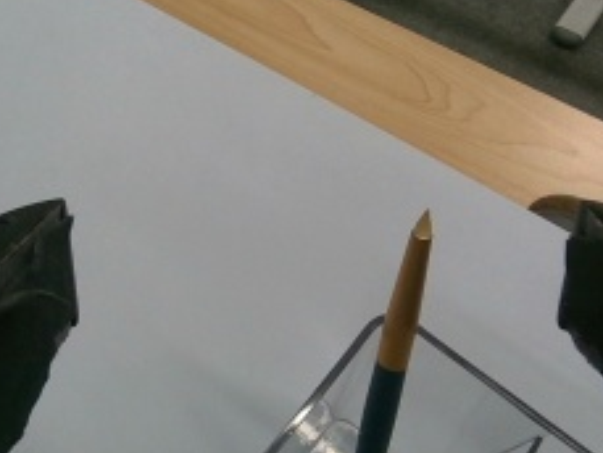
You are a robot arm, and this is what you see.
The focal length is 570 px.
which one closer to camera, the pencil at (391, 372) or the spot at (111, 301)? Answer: The pencil at (391, 372).
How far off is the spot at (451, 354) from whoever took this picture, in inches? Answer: Approximately 5.3 inches.
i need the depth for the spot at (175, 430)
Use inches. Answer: Approximately 8.6 inches.
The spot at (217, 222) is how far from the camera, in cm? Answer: Approximately 26.6 centimetres.
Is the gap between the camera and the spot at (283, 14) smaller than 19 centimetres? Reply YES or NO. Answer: NO.
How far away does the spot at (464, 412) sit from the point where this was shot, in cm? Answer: Approximately 15.5 centimetres.
